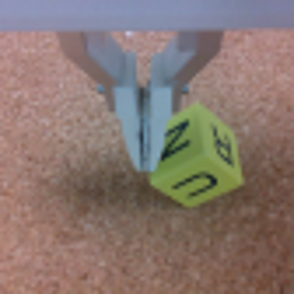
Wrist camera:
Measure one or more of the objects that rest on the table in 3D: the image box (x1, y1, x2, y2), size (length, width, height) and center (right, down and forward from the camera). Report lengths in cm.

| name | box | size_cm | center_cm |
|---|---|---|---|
| yellow-green letter cube | [150, 102, 245, 206] | [4.9, 3.8, 4.5] | [2.6, 0.4, 19.5] |

